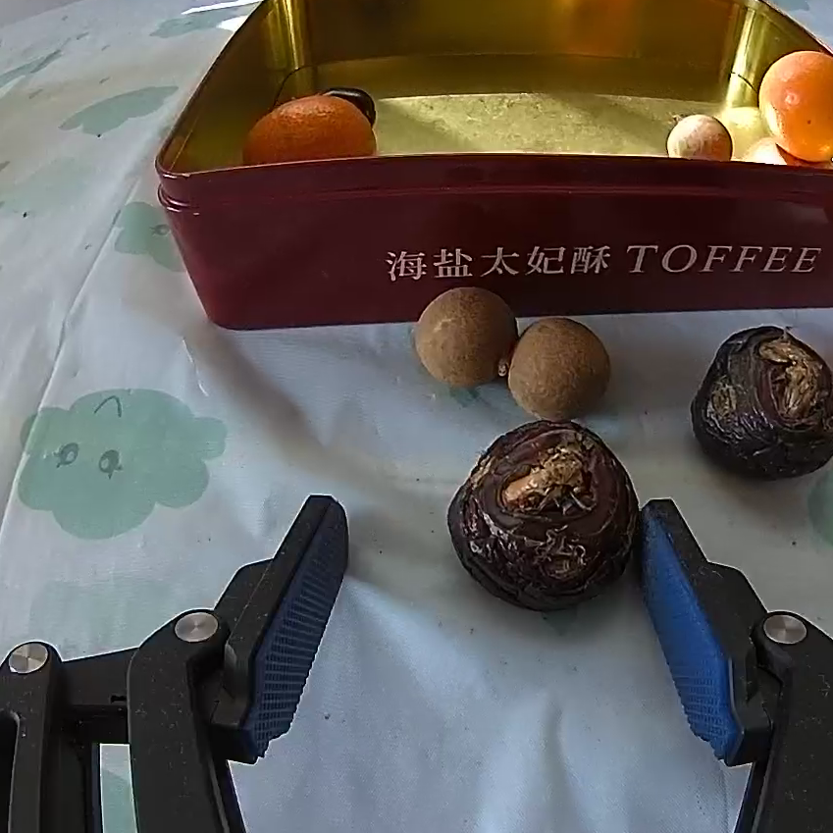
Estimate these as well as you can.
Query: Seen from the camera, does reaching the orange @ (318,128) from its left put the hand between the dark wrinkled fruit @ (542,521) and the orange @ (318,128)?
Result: no
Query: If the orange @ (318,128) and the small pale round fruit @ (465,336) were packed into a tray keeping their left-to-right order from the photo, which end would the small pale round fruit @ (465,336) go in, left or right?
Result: right
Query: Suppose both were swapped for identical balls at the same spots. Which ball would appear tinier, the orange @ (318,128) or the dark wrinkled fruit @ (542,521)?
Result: the orange
